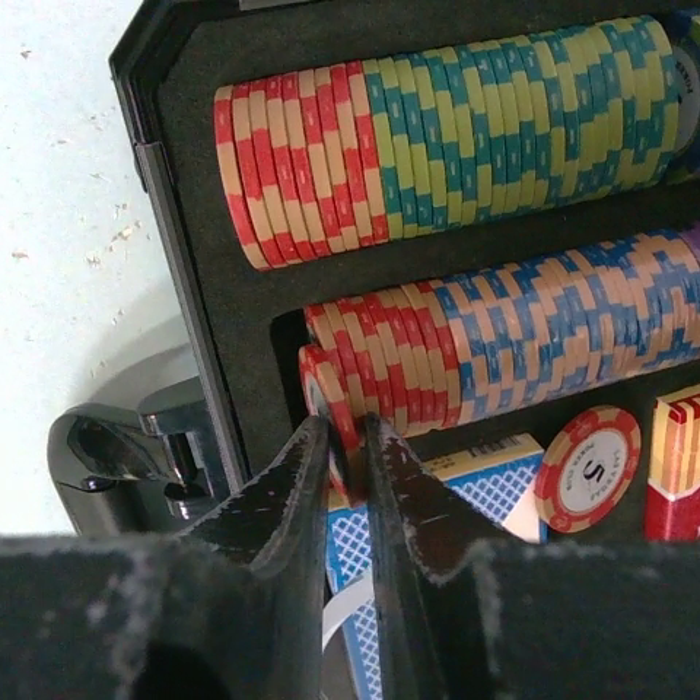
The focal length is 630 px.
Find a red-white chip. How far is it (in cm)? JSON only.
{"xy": [586, 473], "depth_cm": 18.0}
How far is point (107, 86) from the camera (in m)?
0.166
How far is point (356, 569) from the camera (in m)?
0.174
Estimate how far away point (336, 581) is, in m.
0.174
